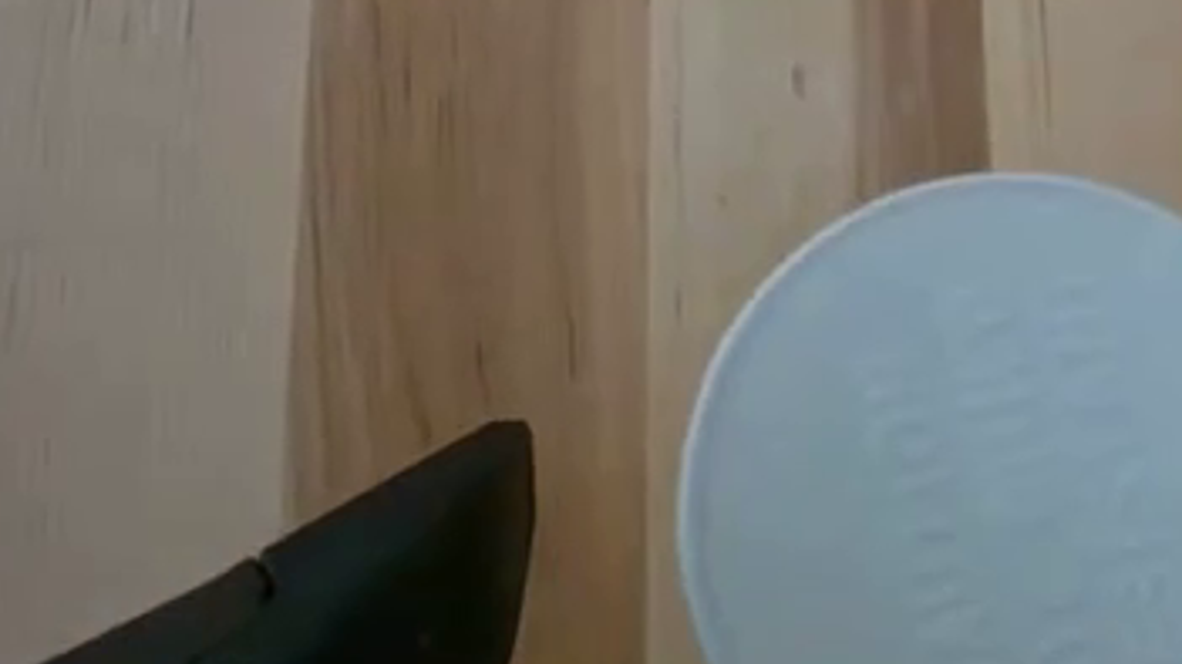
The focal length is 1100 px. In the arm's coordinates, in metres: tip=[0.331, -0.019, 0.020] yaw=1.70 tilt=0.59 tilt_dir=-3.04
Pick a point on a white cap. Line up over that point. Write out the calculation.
White cap: at (1028, 530)
Spot straight below the gripper: (849, 487)
Gap right in the picture ≈ 0.009 m
Gap up in the picture ≈ -0.005 m
Picture right, in the arm's axes = (cos(yaw), sin(yaw)) = (cos(1.70), sin(1.70)) = (-0.129, 0.992)
Picture up, in the arm's axes = (-sin(yaw), cos(yaw)) = (-0.992, -0.129)
Move = gap right × picture right + gap up × picture up = 0.009 × (-0.129, 0.992) + (-0.005) × (-0.992, -0.129) = (0.004, 0.010) m
Goal = tip + move = (0.331, -0.019) + (0.004, 0.010) = (0.335, -0.009) m
Length of the move = √(0.004² + 0.010²) = 0.011 m
Lined up before moving (within 0.02 m)? 0.011 < 0.02, so yes
